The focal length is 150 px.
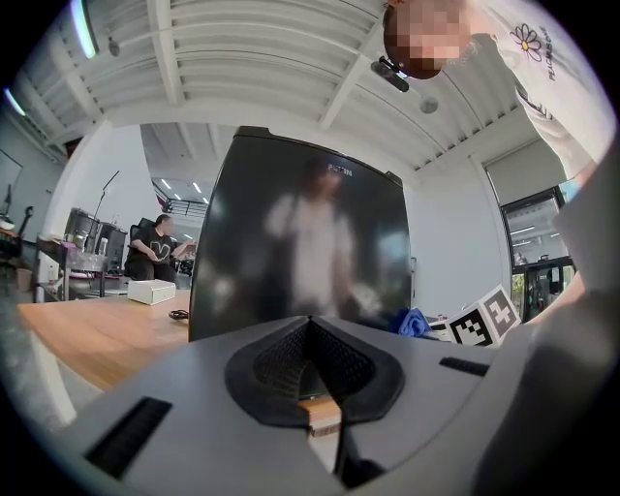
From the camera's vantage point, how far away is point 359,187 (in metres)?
0.268

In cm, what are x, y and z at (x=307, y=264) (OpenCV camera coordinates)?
(-0.2, 2.8, 21.3)

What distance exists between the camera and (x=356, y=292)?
23.0 cm

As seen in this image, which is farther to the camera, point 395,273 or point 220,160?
point 220,160

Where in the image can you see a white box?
(149,290)

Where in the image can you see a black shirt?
(149, 237)

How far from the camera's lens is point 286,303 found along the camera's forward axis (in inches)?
7.67

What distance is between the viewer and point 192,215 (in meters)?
5.253

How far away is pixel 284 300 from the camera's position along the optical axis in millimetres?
195

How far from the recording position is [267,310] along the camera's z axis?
0.610ft

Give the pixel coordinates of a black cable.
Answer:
(178, 315)

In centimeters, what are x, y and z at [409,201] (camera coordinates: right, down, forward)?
(190.1, -82.8, 239.3)

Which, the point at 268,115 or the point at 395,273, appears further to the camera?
the point at 268,115

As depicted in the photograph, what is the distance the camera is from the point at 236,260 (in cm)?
18.6

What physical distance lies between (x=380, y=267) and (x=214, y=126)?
6.404m

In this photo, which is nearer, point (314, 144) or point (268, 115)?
point (314, 144)

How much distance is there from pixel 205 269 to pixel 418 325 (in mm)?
391

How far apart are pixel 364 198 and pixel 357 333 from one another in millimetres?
252

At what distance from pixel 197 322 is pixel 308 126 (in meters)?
2.133

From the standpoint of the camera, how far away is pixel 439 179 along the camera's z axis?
1.801m
